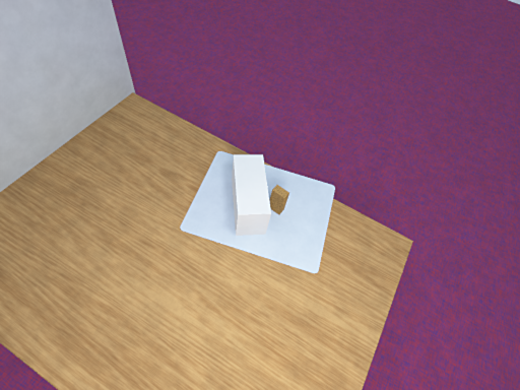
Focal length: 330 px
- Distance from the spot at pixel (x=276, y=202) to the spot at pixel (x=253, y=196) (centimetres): 11.9 centimeters
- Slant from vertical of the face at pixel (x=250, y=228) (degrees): 0 degrees
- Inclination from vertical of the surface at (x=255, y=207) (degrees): 90 degrees
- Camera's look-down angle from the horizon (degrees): 56 degrees
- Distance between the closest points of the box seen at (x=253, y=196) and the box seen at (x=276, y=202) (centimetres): 2.0 centimeters
